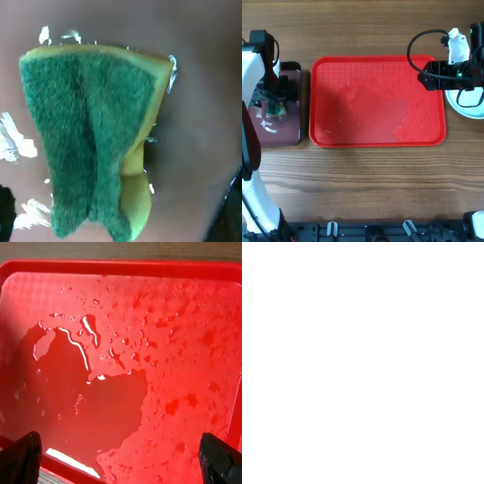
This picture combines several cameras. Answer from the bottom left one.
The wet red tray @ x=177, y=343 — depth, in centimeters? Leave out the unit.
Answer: 26
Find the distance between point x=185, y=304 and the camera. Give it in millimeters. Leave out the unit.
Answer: 254
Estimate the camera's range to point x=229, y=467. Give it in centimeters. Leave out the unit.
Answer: 7
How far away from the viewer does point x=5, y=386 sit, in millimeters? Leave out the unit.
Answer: 356
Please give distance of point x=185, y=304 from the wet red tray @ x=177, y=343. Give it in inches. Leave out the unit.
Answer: 2
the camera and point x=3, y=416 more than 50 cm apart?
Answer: no
